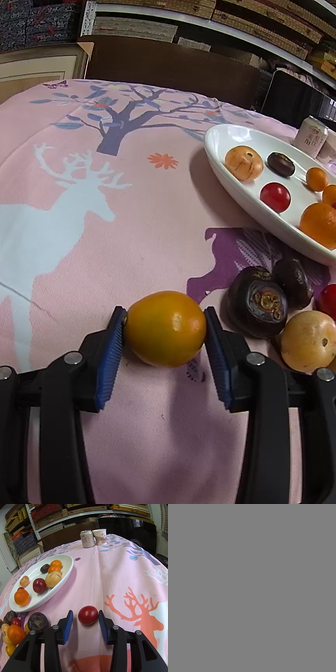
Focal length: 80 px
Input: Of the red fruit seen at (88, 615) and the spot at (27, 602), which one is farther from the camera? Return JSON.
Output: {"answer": "spot at (27, 602)"}
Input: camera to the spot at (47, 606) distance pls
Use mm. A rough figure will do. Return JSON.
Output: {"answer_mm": 165}
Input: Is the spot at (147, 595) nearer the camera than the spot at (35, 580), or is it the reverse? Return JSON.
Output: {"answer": "spot at (147, 595)"}
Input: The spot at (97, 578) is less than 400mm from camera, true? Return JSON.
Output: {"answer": true}
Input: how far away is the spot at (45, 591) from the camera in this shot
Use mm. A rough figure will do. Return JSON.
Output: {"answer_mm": 190}
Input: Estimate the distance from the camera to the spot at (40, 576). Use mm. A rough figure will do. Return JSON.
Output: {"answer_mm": 260}
